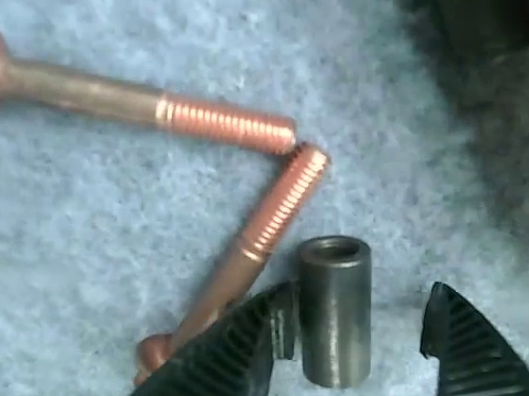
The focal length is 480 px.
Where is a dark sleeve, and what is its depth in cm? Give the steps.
Location: (333, 314)
Endpoints: (334, 236), (334, 388)
Apparent size = 388 - 236 = 152 px
Actual size ≈ 3.6 cm
Distance from the camera = focal length * actual size / apparent size = 480 * 3.6 / 152 = 11.4 cm
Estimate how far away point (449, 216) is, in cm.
12.1
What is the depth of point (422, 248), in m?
0.124
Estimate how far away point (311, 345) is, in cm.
11.2
